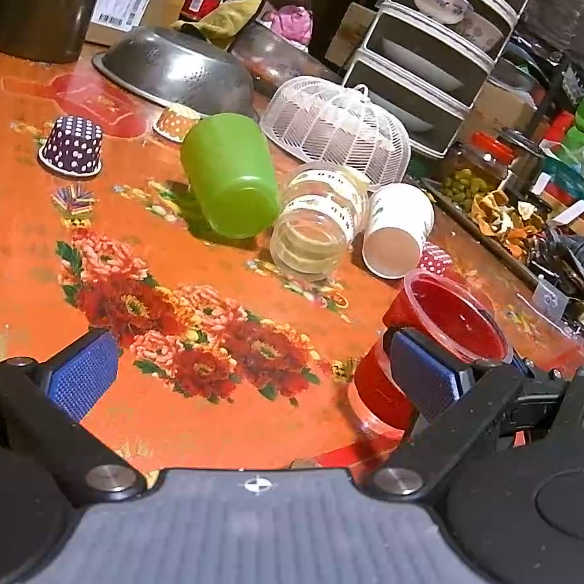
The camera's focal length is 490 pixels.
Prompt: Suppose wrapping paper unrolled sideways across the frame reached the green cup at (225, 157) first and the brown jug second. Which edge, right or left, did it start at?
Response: right

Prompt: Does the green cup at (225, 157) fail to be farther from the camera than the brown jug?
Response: yes

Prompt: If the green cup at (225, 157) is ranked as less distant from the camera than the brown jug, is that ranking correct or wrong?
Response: correct

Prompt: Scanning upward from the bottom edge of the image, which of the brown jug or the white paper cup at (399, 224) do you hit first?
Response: the white paper cup

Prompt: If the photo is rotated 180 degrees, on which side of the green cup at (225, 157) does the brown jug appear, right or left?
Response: right

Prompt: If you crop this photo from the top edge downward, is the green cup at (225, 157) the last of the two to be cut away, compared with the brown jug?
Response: yes

